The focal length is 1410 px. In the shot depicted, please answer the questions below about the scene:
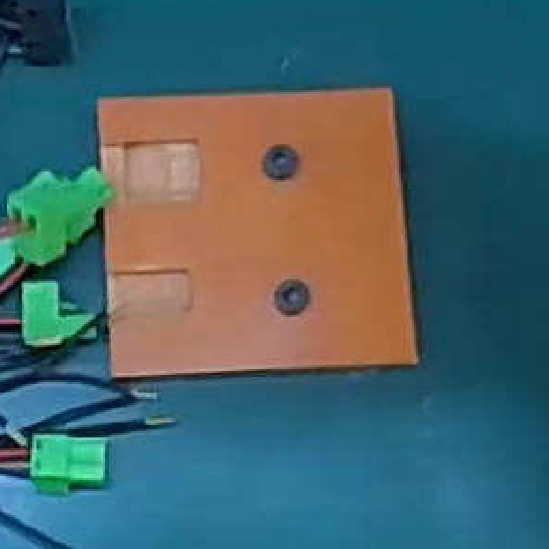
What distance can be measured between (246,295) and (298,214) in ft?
0.08

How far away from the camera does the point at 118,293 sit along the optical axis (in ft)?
1.17

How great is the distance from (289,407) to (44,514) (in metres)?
0.07

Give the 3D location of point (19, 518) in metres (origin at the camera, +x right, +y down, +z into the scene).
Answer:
(-0.063, 0.061, 0.347)

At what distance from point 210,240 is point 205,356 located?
30 mm

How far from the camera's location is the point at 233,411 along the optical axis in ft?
1.19

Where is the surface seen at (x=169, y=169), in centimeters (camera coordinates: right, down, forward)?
(-2.7, -2.7, 36.3)

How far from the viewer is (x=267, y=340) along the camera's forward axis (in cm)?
35.7

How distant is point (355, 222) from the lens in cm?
36.2

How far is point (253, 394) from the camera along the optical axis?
0.36 metres

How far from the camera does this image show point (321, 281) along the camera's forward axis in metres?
0.36

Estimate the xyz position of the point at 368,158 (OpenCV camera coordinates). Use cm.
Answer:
(2.4, -3.0, 36.4)

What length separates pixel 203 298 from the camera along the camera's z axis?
357 mm

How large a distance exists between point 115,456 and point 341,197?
87 mm

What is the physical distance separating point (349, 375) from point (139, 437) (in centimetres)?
5.6

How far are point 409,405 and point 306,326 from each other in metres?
0.04

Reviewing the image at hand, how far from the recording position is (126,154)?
0.36 m

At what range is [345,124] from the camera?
364mm
